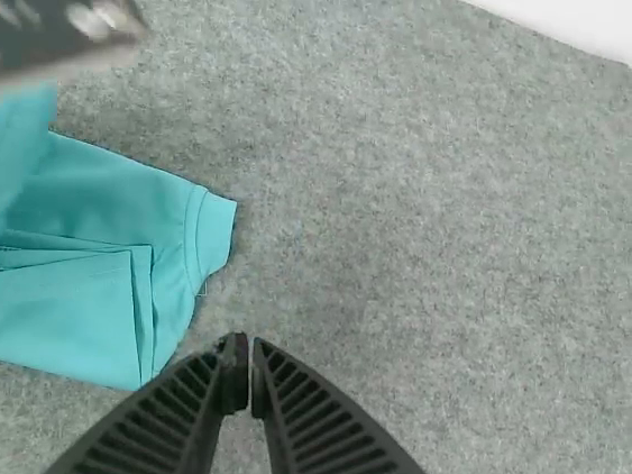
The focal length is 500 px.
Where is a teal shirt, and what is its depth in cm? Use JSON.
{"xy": [83, 276], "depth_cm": 28.7}
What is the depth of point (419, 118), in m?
0.409
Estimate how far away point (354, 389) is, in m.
0.339
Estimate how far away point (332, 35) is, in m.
0.400
